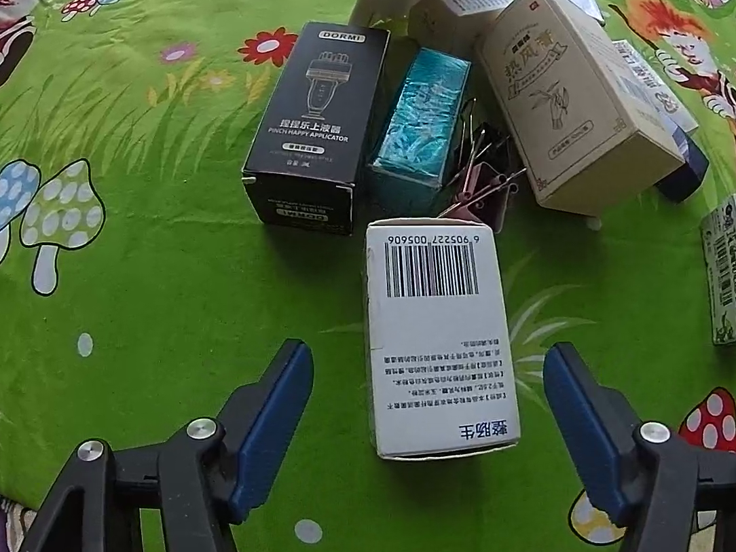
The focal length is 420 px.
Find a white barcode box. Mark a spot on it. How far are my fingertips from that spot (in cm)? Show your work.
Where the fingertips would meet: at (425, 344), depth ~ 13.1 cm
White barcode box: at (438, 337), depth ~ 11.3 cm
Ahead = object depth - fingertip depth = 11.3 - 13.1 = -1.8 cm
Right of the fingertips ~ 0.4 cm
Down from the fingertips ~ -0.7 cm
Straight-line distance = sqrt(ahead**2 + right**2 + down**2) = sqrt((-1.8)**2 + 0.4**2 + (-0.7)**2) = 2.0 cm
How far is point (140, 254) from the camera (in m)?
0.143
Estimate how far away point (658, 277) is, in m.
0.184
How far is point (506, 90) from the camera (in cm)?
17.6
